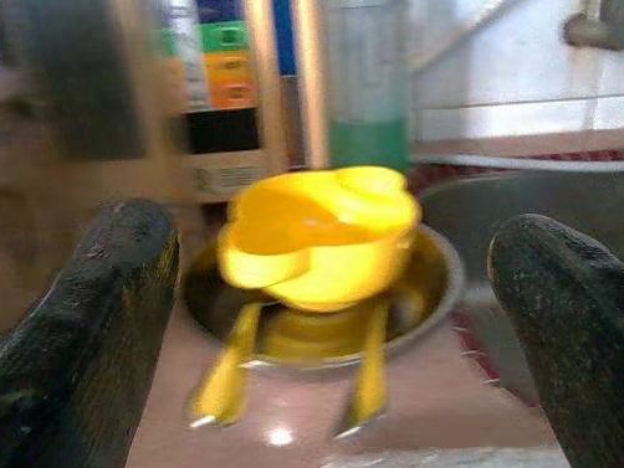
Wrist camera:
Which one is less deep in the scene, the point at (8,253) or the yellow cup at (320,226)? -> the point at (8,253)
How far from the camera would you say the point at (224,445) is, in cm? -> 22.7 centimetres
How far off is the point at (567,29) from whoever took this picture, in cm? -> 51.2 centimetres
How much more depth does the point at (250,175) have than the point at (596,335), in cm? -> 31.7 centimetres
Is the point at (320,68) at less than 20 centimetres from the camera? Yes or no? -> no
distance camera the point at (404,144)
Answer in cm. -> 38.5 centimetres
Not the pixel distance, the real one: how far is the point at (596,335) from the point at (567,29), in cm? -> 54.5 centimetres
